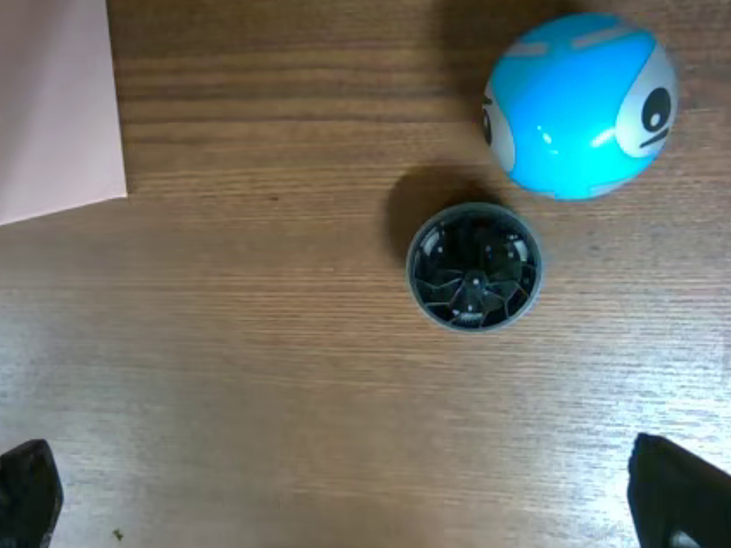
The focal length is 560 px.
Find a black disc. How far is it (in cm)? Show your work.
Pixel: (474, 260)
Edges: (408, 267), (540, 267)
Apparent span = 540 - 408 = 132 px
Real span ≈ 5.0 cm
Distance from the camera = focal length * real span / apparent span = 560 * 5.0 / 132 = 21.2 cm
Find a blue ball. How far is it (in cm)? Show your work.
Pixel: (581, 97)
Edges: (534, 29), (628, 180)
Apparent span = sqrt((628 - 534)^2 + (180 - 29)^2) = 178 px
Real span ≈ 5.7 cm
Distance from the camera = focal length * real span / apparent span = 560 * 5.7 / 178 = 17.9 cm
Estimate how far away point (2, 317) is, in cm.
29.3
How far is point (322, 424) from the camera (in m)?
0.274
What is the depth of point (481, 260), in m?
0.214
